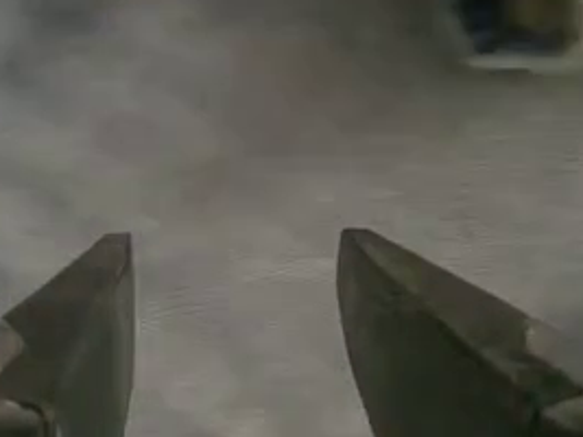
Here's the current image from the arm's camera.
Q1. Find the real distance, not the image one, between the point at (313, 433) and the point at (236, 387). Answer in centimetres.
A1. 2.7 cm

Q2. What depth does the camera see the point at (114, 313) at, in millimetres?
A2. 89 mm

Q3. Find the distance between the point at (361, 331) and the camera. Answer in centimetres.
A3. 9.9 cm

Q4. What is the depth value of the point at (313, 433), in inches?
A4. 8.7 in

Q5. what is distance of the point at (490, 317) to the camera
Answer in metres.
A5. 0.081 m

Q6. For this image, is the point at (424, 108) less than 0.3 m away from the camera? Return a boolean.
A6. true

